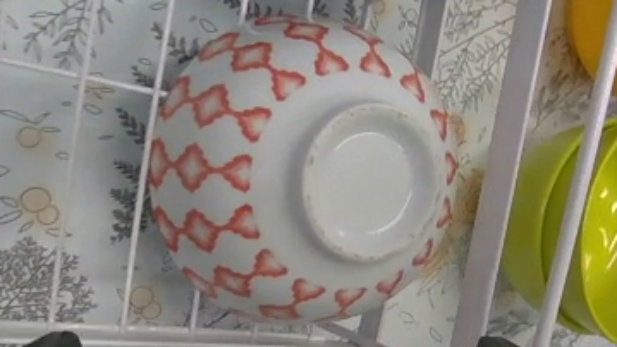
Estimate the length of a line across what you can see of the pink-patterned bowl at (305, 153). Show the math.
Physical size ≈ 9.9 cm
Edges: (280, 321), (325, 25)
Size in the image = √((325 − 280)² + (321 − 25)²) = 299 px
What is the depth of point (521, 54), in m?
0.232
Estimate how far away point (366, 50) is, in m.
0.217
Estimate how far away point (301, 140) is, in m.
0.203
